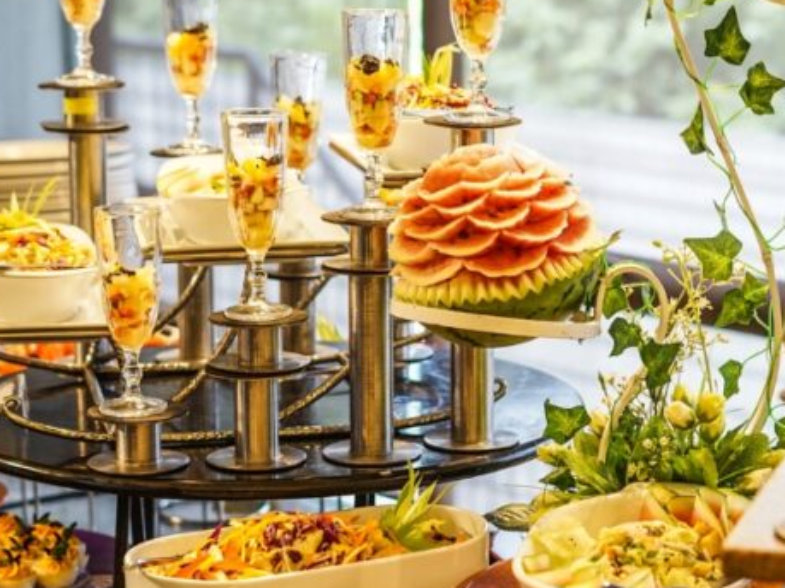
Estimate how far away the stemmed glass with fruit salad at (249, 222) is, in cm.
181.7
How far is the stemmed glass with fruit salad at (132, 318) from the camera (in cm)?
190.3
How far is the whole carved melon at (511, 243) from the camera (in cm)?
175.8
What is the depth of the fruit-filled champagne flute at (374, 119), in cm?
190.0
